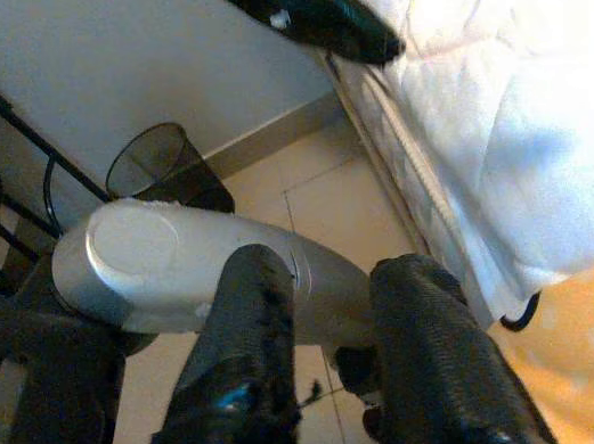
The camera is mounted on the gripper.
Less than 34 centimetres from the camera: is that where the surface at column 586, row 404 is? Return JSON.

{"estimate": true}

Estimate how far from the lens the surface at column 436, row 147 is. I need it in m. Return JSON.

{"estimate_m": 0.315}

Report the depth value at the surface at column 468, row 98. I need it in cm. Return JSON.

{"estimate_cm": 28.3}

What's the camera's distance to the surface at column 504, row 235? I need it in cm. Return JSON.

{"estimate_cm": 24.6}

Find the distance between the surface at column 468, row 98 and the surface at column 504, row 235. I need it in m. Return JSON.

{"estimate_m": 0.090}

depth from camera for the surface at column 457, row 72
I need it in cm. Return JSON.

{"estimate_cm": 29.6}

